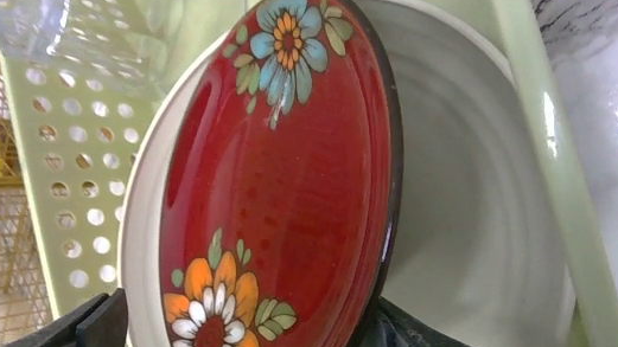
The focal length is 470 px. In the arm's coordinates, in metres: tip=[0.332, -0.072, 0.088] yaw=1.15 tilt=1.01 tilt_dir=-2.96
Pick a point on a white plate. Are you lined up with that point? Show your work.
White plate: at (477, 269)
Where the gripper would land, going straight down: (356, 274)
Offset right in the picture: about 0.049 m
Offset up in the picture: about 0.006 m
Picture right, in the arm's axes = (cos(yaw), sin(yaw)) = (cos(1.15), sin(1.15)) = (0.408, 0.913)
Picture up, in the arm's axes = (-sin(yaw), cos(yaw)) = (-0.913, 0.408)
Move = offset right * picture right + offset up * picture up = 0.049 * (0.408, 0.913) + 0.006 * (-0.913, 0.408) = (0.015, 0.047) m
Target = tip + move = (0.332, -0.072) + (0.015, 0.047) = (0.347, -0.025) m
Distance to move = sqrt(0.015^2 + 0.047^2) = 0.049 m
Lined up (within 0.02 m)? 0.049 >= 0.02, so no
